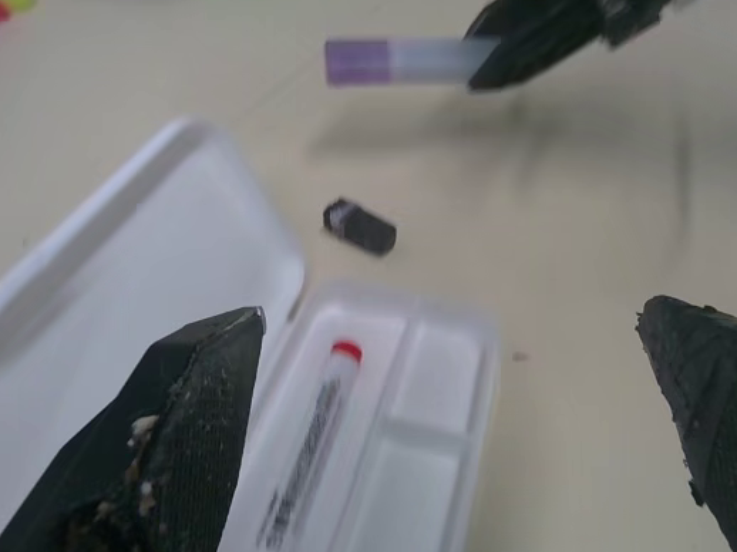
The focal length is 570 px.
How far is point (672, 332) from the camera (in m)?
0.092
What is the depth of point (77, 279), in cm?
16.7
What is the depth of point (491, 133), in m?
0.366
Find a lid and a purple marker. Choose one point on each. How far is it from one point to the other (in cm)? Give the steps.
Lid: at (179, 242), depth ≈ 20.2 cm
Purple marker: at (357, 61), depth ≈ 28.5 cm
Offset in the image plane ≈ 11.1 cm
Depth offset = 28.5 − 20.2 = 8.3 cm
Distance = √(offset in the image plane² + depth offset²) = √(11.1² + 8.3²) = 13.9 cm
